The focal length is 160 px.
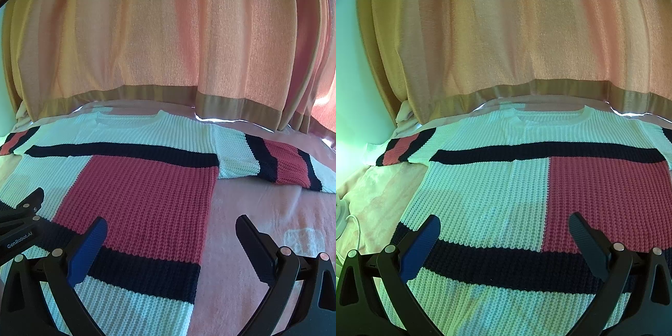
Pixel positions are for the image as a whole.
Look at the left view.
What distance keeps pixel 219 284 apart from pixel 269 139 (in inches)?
14.61

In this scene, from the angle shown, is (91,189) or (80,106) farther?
(80,106)

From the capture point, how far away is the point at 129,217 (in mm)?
197

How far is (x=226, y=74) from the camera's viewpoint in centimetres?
32.9

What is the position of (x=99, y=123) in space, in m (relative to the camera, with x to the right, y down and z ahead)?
(-0.179, -0.117, 0.384)

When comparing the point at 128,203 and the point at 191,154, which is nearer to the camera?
the point at 128,203

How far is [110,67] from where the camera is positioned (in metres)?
0.39

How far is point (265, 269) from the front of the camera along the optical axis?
0.198 ft

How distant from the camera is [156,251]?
0.17 meters

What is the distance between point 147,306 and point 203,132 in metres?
0.34

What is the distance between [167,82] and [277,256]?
476 mm

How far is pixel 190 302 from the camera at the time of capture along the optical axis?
119mm

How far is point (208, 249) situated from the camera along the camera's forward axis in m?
0.17

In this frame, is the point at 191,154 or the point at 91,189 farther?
the point at 191,154

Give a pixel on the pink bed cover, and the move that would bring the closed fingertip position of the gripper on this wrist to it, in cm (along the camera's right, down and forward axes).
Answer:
(287, 220), offset (18.3, 3.9, 6.3)

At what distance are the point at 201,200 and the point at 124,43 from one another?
17.48 inches

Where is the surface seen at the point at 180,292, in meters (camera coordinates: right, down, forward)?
(0.012, 0.128, 0.129)

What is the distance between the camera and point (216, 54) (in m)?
0.29
